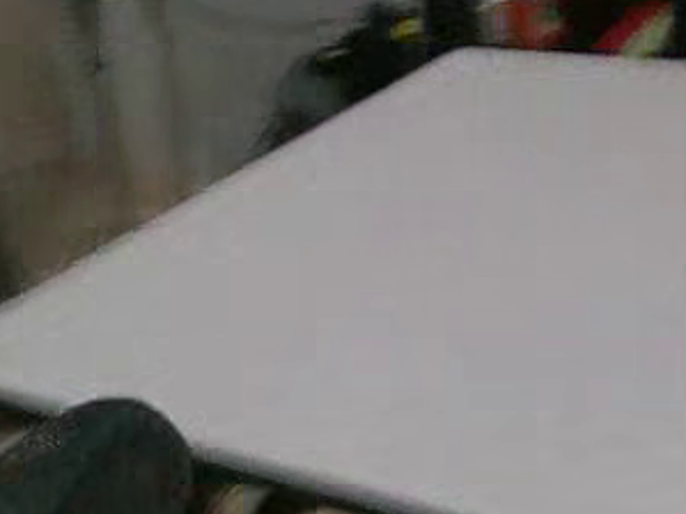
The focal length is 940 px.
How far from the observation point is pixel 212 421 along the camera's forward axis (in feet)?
1.416

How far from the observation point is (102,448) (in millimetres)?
81

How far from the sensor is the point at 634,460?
1.254ft

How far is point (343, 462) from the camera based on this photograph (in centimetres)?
39.2

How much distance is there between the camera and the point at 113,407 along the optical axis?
90 mm

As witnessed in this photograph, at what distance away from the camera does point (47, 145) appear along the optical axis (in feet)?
2.773

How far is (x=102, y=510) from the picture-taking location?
0.078 metres

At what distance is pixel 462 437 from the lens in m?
0.407
